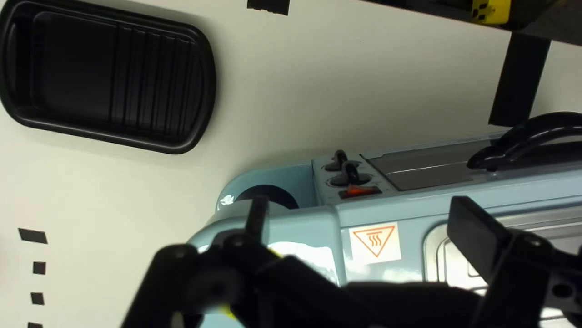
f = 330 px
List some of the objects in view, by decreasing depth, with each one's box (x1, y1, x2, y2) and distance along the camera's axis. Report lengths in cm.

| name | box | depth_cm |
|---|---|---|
| black plastic tray | [0, 0, 216, 154] | 41.6 |
| light blue toaster oven | [188, 119, 582, 294] | 24.2 |

